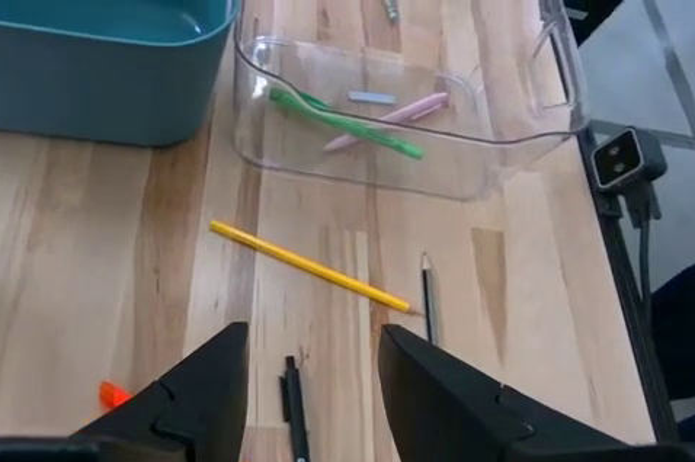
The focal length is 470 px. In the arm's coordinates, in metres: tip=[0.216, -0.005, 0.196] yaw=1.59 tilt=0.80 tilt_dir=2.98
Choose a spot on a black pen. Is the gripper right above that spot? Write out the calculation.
Black pen: at (298, 458)
Spot straight below the gripper: (235, 435)
Gap right in the image ~ 0.040 m
Gap up in the image ~ -0.014 m
Image right, in the arm's axes = (cos(yaw), sin(yaw)) = (cos(1.59), sin(1.59)) = (-0.019, 1.000)
Image up, in the arm's axes = (-sin(yaw), cos(yaw)) = (-1.000, -0.019)
Move = gap right * image right + gap up * image up = 0.040 * (-0.019, 1.000) + (-0.014) * (-1.000, -0.019) = (0.013, 0.040) m
Goal = tip + move = (0.216, -0.005) + (0.013, 0.040) = (0.229, 0.035) m
Length of the move = sqrt(0.013**2 + 0.040**2) = 0.042 m
Lined up (within 0.02 m)? 0.042 >= 0.02, so no
